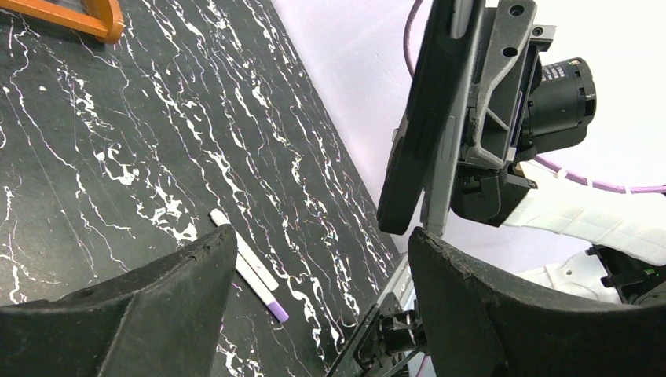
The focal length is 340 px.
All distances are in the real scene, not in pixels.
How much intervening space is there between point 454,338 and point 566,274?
42.7 cm

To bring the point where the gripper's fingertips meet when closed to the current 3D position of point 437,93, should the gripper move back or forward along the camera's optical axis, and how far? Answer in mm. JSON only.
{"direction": "back", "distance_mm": 39}

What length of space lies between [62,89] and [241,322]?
290mm

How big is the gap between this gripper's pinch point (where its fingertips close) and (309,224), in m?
0.404

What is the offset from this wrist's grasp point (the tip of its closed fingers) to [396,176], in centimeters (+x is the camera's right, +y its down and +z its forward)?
(3.1, -2.4, -0.9)

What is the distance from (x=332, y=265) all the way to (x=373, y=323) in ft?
0.391

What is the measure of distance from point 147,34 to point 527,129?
1.480 feet

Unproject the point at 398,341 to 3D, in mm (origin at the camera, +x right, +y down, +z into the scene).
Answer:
(114, 237, 537)

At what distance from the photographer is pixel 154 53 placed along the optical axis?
42.6cm

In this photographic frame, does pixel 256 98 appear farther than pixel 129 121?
Yes

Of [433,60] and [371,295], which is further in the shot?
[371,295]

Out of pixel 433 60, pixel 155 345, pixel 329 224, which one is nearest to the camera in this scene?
pixel 155 345

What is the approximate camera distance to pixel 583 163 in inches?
24.86

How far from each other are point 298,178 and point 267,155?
2.81 inches

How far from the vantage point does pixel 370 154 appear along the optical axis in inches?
32.18

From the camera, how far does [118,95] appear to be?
1.177 ft

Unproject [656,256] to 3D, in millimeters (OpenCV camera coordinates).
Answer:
(337, 66, 344)

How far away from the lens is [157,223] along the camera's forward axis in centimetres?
33.8

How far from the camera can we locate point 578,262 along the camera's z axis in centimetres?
41.8

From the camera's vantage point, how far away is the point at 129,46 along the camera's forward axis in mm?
400

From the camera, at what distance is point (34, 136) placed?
0.279m

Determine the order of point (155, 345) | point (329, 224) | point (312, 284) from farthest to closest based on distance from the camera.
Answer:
point (329, 224) → point (312, 284) → point (155, 345)

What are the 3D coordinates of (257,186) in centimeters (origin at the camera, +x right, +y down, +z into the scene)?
(-9.9, -0.8, 48.5)

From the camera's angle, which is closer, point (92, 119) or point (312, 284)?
point (92, 119)

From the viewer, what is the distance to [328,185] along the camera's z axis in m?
0.653

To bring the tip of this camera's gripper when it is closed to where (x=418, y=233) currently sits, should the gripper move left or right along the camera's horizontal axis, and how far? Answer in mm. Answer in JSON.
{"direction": "right", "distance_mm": 38}

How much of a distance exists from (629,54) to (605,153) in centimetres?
16.8
